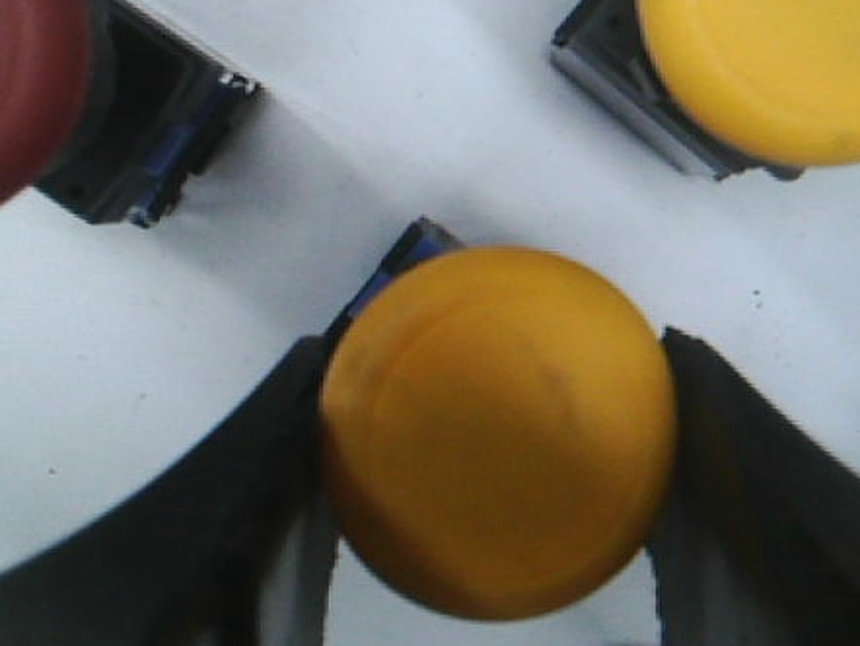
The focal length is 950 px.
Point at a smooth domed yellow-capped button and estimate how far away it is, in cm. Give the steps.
Location: (499, 429)
Endpoints: (450, 616), (538, 249)
Span in the image = sqrt((538 - 450)^2 + (616 - 249)^2) = 377 px
Actual span ≈ 3.9 cm
Depth = focal length * actual span / span in the image = 950 * 3.9 / 377 = 9.8 cm
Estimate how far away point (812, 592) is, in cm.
7.4
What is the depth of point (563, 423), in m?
0.100
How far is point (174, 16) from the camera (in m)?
0.170
